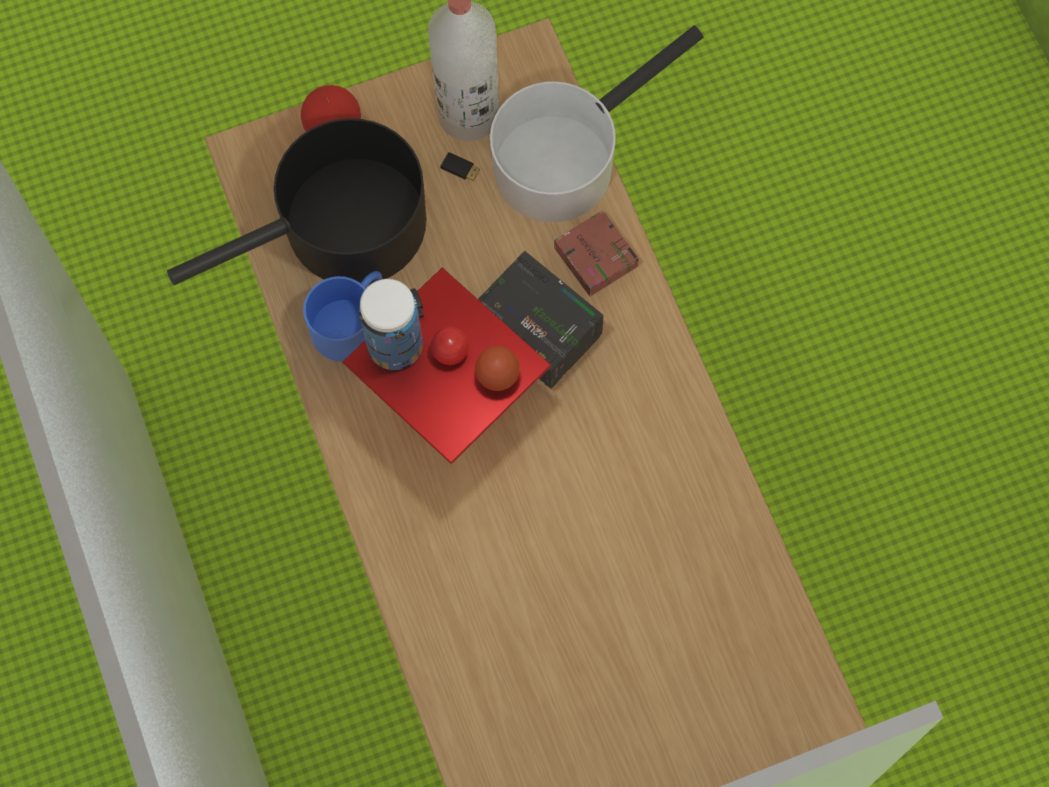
(1) Which has the lower depth value, the surface at column 230, row 584 or the pot located at column 339, row 205?
Solution: The pot located at column 339, row 205.
(2) The ball located at column 496, row 368: more than 300 centimetres from the lens or not?
Solution: No.
(3) how far the jar located at column 391, row 324 from the surface at column 777, row 675
A rough figure will do. Spell it out.
Solution: Sixty-seven centimetres.
(4) Kindly provide the distance between the bottle located at column 464, row 68 and the surface at column 648, row 224. A rough figure will do. Spell it out.
Solution: One hundred two centimetres.
(5) is the jar located at column 391, row 324 closer than 100 centimetres to the camera
Solution: No.
(6) What's the range from the camera to the bottle located at column 464, row 68? A rough figure will do. Spell it out.
Solution: Two hundred fifty-six centimetres.
(7) What's the distance from my viewpoint to the surface at column 380, row 345? A rough figure will do. Spell it out.
Solution: Two hundred forty-three centimetres.
